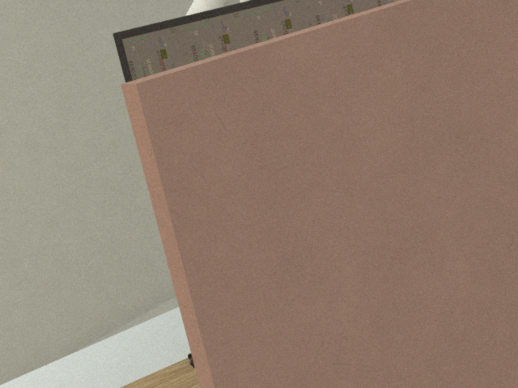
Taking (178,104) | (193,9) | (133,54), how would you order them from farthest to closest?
(193,9) → (133,54) → (178,104)

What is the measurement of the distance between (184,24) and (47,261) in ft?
9.20

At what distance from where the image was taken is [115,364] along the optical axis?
58.19 inches

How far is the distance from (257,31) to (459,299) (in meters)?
0.56

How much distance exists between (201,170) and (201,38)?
0.62m

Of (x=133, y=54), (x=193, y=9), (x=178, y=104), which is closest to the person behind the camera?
(x=178, y=104)

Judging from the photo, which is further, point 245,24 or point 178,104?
point 245,24

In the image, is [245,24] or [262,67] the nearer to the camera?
[262,67]

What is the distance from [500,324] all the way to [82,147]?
11.011 ft

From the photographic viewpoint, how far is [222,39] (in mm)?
1267

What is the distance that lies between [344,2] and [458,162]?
1.714 feet

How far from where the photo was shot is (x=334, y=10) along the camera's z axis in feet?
4.18

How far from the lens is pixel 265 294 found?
704mm

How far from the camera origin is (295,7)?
1268 mm

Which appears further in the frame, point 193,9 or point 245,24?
point 193,9

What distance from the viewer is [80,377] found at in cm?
146.1

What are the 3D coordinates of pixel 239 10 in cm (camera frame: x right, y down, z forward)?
(-2.3, -21.5, 126.2)

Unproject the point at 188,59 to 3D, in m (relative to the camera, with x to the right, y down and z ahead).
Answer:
(-0.084, -0.159, 1.267)

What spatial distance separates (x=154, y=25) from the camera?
4.120ft

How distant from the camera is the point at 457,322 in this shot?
31.66 inches

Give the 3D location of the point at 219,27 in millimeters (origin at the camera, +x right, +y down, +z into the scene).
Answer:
(-46, -196, 1264)

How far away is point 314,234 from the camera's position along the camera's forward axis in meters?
0.72

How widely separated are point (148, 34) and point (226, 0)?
11.04 inches
